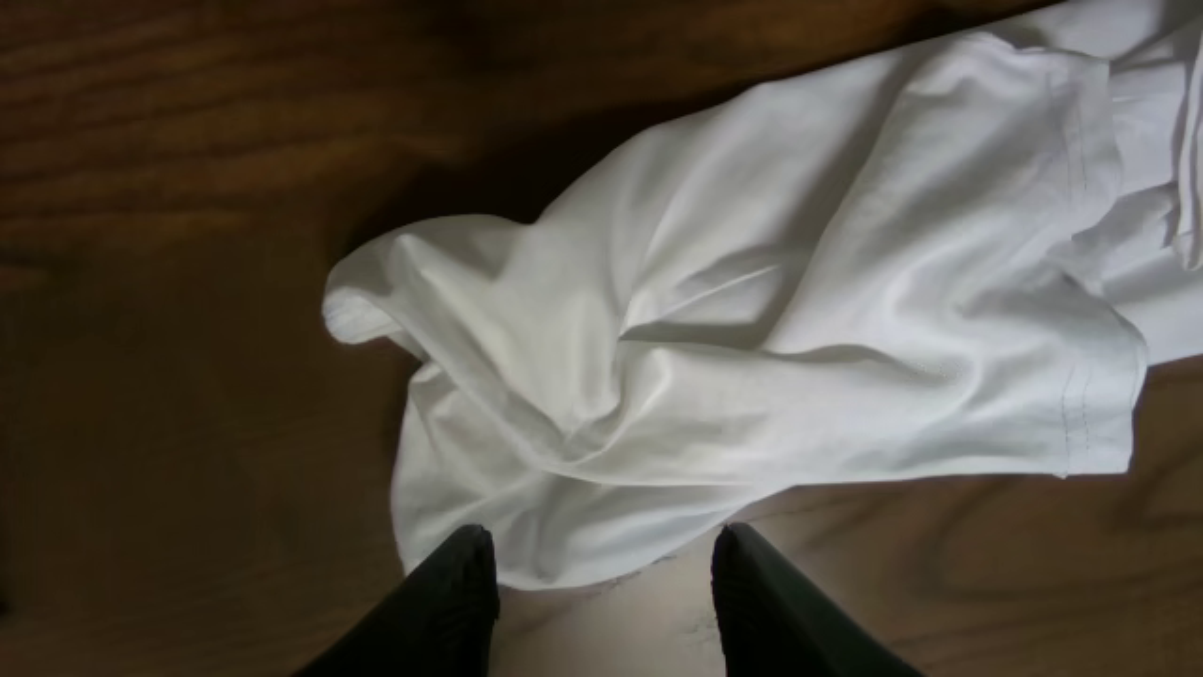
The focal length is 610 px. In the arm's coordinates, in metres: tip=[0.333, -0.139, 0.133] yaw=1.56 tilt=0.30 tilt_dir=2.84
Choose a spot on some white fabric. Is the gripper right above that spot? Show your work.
White fabric: pixel (803, 301)
Spot straight below the gripper: (576, 390)
Offset right in the picture: about 0.073 m
Offset up in the picture: about 0.029 m
Picture right, in the arm's axes = (cos(yaw), sin(yaw)) = (cos(1.56), sin(1.56)) = (0.011, 1.000)
Picture up, in the arm's axes = (-sin(yaw), cos(yaw)) = (-1.000, 0.011)
Move = offset right * picture right + offset up * picture up = 0.073 * (0.011, 1.000) + 0.029 * (-1.000, 0.011) = (-0.028, 0.073) m
Target = tip + move = (0.333, -0.139) + (-0.028, 0.073) = (0.305, -0.066) m
Distance to move = sqrt((-0.028)^2 + 0.073^2) = 0.078 m
Lined up (within 0.02 m)? 0.078 >= 0.02, so no
